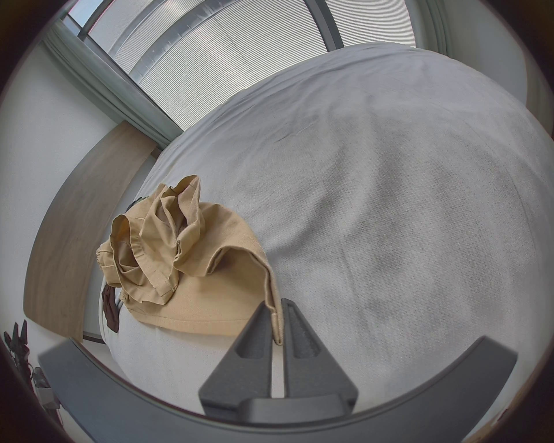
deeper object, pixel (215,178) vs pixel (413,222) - Pixel (215,178).
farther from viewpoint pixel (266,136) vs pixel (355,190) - Pixel (266,136).
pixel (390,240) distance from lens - 9.3 centimetres.
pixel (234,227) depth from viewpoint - 13.5 centimetres.
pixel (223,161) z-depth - 28.4 centimetres.
